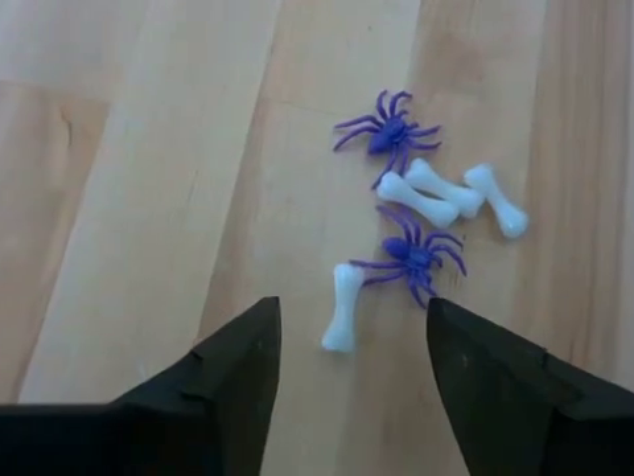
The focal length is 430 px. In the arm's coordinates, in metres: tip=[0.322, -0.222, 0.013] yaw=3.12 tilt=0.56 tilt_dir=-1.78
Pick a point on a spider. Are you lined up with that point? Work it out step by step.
Spider: pixel (414, 253)
Going straight down, the gripper lands at: (345, 318)
Gap right in the image ≈ 0.021 m
Gap up in the image ≈ 0.019 m
Image right, in the arm's axes = (cos(yaw), sin(yaw)) = (cos(3.12), sin(3.12)) = (-1.000, 0.022)
Image up, in the arm's axes = (-sin(yaw), cos(yaw)) = (-0.022, -1.000)
Move = gap right × image right + gap up × image up = 0.021 × (-1.000, 0.022) + 0.019 × (-0.022, -1.000) = (-0.021, -0.019) m
Goal = tip + move = (0.322, -0.222) + (-0.021, -0.019) = (0.301, -0.241) m
Length of the move = √((-0.021)² + (-0.019)²) = 0.028 m
Lined up (within 0.02 m)? 0.028 ≥ 0.02, so no
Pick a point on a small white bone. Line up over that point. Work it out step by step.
Small white bone: pixel (514, 220)
Going straight down, the gripper lands at: (345, 318)
Gap right in the image ≈ 0.051 m
Gap up in the image ≈ 0.029 m
Image right, in the arm's axes = (cos(yaw), sin(yaw)) = (cos(3.12), sin(3.12)) = (-1.000, 0.022)
Image up, in the arm's axes = (-sin(yaw), cos(yaw)) = (-0.022, -1.000)
Move = gap right × image right + gap up × image up = 0.051 × (-1.000, 0.022) + 0.029 × (-0.022, -1.000) = (-0.052, -0.028) m
Goal = tip + move = (0.322, -0.222) + (-0.052, -0.028) = (0.270, -0.250) m
Length of the move = √((-0.052)² + (-0.028)²) = 0.059 m
Lined up already (within 0.02 m)? 0.059 ≥ 0.02, so no
